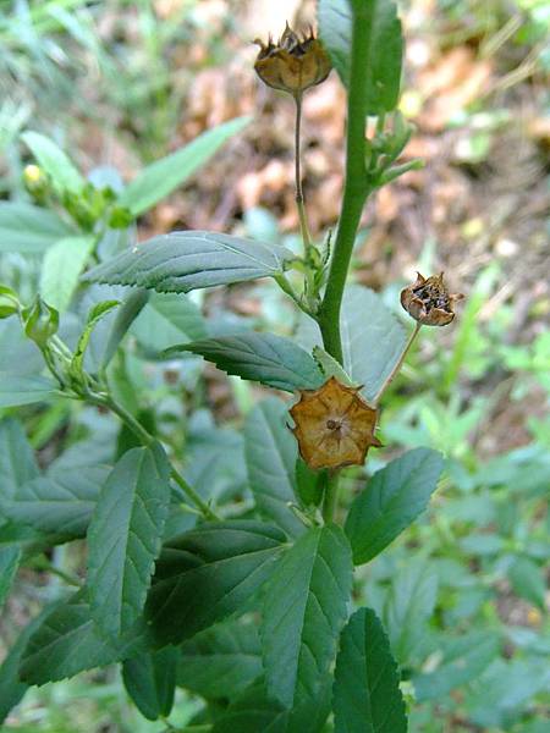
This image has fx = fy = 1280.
the young leaf at (192, 262) or point (396, 332) nearer to camera
Tell me briefly.
The young leaf at (192, 262) sits closer.
What depth would a depth sensor at the camera report for the green stem at (149, 442)? A rough figure will do. Tell me briefly.
I'd say 0.14 metres.
Estimate the real-world distance between point (262, 536) and the young leaf at (192, 262). A rough figure will do. Tell me briefly.
0.04 metres
Measured from the camera, is point (262, 536) farther than the dried seed capsule at (334, 425)? (yes/no)
Yes.
Range to point (157, 314)? A rough figure will do. Tell me briefly.
The depth is 0.18 metres.
